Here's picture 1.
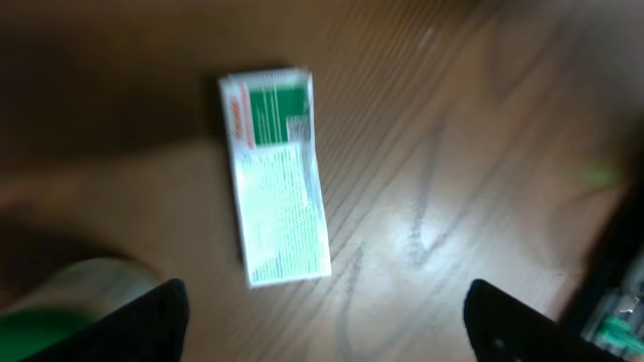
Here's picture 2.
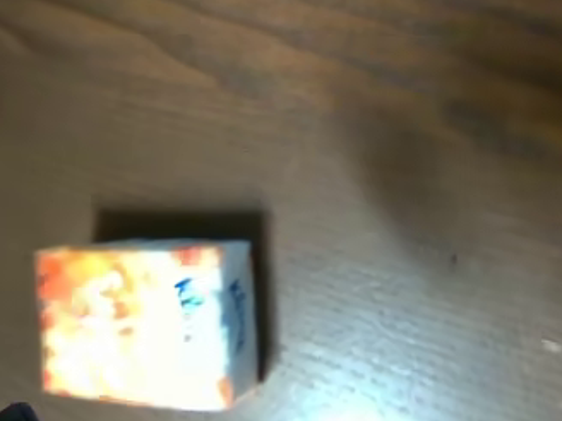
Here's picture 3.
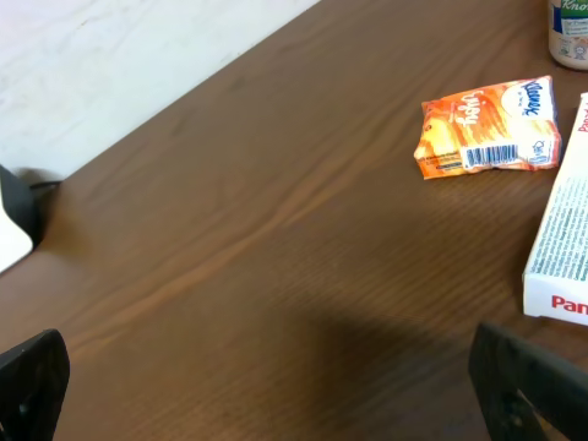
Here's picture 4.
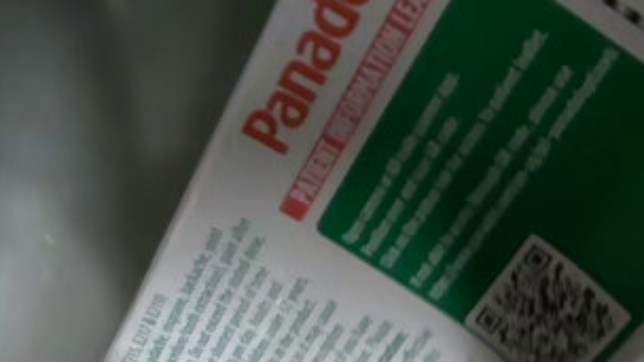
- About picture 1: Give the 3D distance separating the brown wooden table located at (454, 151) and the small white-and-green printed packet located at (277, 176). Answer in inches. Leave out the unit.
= 5.4
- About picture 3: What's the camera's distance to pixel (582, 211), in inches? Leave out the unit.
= 7.3
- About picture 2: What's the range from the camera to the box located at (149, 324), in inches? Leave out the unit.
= 6.9
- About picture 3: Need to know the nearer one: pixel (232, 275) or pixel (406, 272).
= pixel (406, 272)
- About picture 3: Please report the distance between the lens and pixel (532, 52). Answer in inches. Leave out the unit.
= 11.8
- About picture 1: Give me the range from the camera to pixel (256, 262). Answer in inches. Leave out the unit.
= 7.7
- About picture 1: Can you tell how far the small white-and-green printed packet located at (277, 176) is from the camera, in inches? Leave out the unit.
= 7.4
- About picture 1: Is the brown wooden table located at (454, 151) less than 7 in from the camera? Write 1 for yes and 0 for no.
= 0
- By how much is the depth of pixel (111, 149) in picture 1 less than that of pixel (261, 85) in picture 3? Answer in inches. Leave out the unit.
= 10.7
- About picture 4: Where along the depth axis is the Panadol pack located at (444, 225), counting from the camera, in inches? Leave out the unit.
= 3.3
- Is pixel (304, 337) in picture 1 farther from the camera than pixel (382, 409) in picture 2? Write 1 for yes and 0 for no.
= 1
